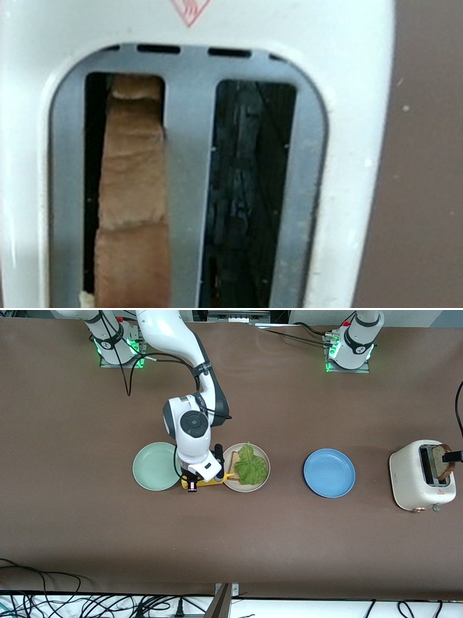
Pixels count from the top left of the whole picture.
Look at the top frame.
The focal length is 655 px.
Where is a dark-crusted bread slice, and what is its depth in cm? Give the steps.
Pixel: (126, 282)
Edges: (94, 287), (168, 289)
Span in pixels = sqrt((168 - 94)^2 + (289 - 287)^2) = 74 px
Actual span: about 1.8 cm
Distance from the camera = focal length * actual span / span in pixels = 655 * 1.8 / 74 = 15.9 cm
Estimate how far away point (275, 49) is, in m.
0.199
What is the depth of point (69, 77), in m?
0.206
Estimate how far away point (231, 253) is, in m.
0.242
